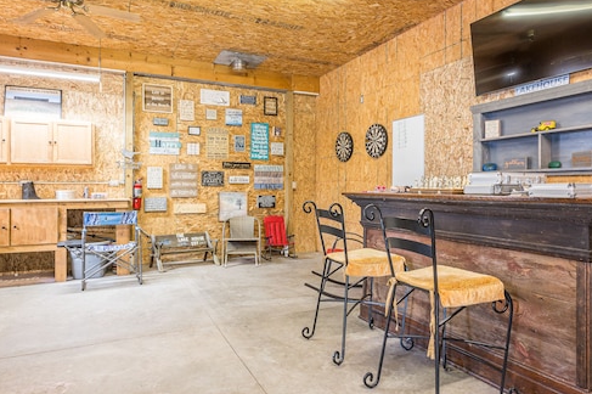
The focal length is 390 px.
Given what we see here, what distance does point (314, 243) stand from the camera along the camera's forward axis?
24.6 feet

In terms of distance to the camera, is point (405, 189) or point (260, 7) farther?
point (260, 7)

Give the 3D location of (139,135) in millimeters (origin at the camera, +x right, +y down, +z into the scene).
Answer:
(-2475, -976, 6243)

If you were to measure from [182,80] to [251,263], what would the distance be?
3.21 meters

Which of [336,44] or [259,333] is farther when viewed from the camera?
[336,44]

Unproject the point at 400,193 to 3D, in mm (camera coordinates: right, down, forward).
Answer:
(823, -26, 3047)

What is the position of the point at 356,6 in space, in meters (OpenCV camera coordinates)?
(0.71, -2.21, 4.47)

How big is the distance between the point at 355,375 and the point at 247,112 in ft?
17.4

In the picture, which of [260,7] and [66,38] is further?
[66,38]

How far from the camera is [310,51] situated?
6.03 m

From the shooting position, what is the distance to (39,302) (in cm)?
427

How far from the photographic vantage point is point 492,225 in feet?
7.77

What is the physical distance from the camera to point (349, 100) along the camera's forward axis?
21.4 feet

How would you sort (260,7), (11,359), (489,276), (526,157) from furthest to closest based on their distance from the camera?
(260,7)
(526,157)
(11,359)
(489,276)

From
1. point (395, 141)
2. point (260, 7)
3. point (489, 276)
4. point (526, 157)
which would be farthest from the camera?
point (395, 141)

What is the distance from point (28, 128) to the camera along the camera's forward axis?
18.0 ft

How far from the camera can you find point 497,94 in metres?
3.95

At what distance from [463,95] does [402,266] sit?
2.53m

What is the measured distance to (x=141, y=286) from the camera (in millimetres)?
4946

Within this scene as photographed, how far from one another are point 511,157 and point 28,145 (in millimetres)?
6084

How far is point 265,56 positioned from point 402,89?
7.66 feet

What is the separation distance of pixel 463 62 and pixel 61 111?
5567 millimetres

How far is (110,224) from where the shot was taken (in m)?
5.06
